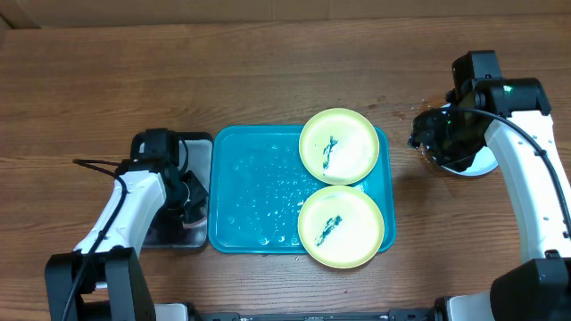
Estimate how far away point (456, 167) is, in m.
0.69
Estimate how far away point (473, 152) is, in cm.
68.3
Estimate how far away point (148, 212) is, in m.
0.56
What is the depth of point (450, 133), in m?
0.64
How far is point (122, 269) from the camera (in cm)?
42.9
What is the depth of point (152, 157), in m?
0.64
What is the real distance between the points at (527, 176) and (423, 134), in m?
0.23
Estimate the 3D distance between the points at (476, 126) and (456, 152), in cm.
13.1
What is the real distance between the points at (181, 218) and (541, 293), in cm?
60.3
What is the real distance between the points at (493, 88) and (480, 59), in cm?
9.3
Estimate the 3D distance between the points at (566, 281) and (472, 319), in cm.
23.6
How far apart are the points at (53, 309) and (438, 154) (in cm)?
58.5
